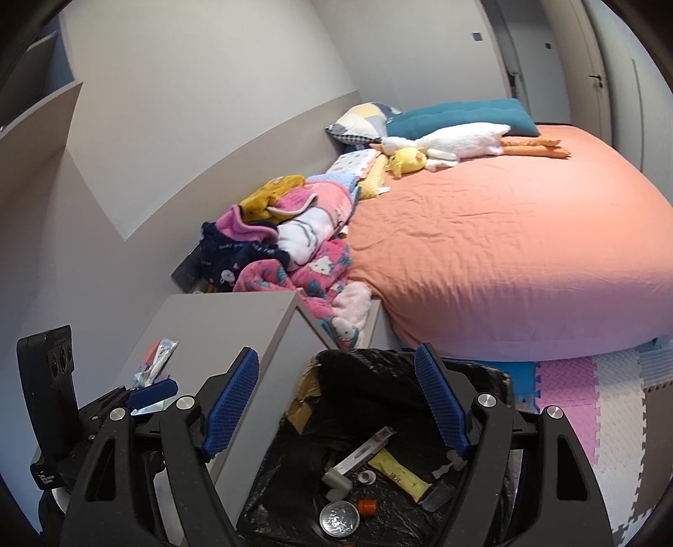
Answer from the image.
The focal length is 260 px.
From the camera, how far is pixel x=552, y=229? Approximately 0.610 meters
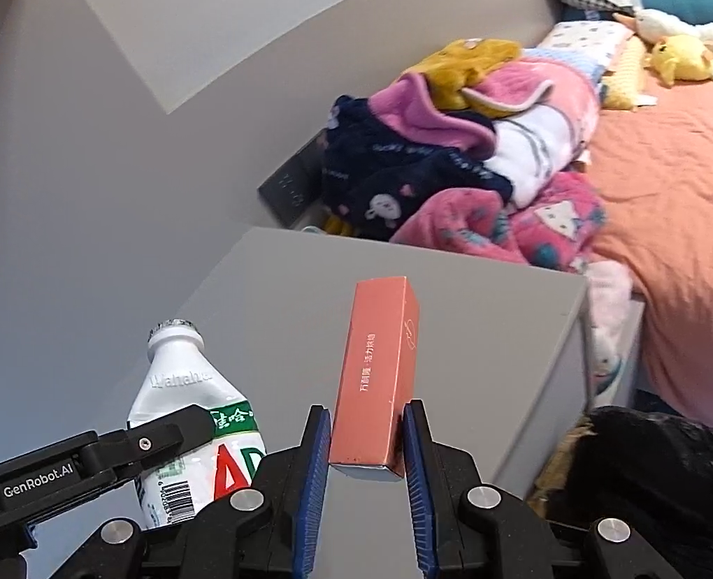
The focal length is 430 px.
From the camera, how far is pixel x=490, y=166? Approximately 0.588 meters
